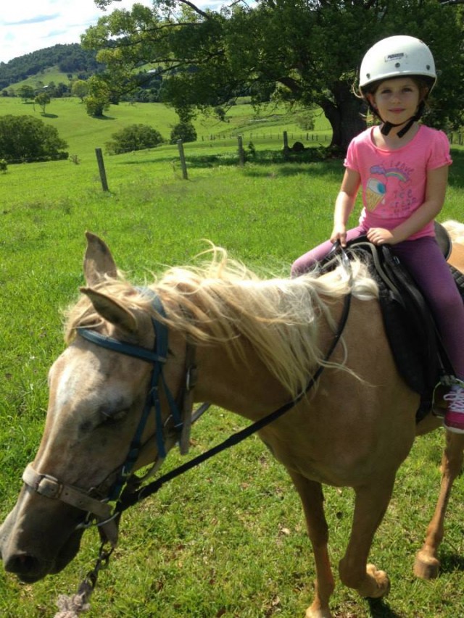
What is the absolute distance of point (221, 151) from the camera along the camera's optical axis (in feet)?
103

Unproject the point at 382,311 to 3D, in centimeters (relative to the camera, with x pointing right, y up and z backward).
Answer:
(76, -1, -232)

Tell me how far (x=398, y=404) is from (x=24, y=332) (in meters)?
5.13

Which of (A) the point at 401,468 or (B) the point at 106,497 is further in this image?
(A) the point at 401,468

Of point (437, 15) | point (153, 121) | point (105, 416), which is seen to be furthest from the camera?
point (153, 121)

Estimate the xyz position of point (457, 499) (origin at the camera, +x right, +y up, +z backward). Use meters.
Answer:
(1.79, -1.51, -3.65)

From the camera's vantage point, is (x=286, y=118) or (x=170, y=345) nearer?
(x=170, y=345)

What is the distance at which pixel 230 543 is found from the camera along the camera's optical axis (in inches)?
133

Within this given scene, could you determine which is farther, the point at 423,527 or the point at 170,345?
the point at 423,527

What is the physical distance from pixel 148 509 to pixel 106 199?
12604 millimetres

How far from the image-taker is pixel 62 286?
7.37 metres

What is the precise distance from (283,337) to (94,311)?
0.77m

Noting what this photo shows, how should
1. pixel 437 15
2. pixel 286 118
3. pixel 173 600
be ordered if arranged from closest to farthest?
1. pixel 173 600
2. pixel 437 15
3. pixel 286 118

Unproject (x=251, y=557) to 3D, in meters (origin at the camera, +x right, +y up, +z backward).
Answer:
(0.14, -1.76, -3.26)

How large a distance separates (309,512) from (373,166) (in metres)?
2.11

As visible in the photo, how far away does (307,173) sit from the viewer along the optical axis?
17969 mm

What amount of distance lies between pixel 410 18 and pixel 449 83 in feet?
10.2

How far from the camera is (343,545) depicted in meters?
3.31

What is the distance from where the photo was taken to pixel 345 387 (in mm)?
2141

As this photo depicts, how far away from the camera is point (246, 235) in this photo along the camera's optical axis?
969 centimetres

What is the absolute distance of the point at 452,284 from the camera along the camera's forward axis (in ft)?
7.88

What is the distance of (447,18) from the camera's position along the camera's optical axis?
17047 millimetres

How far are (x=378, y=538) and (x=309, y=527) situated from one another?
81 cm
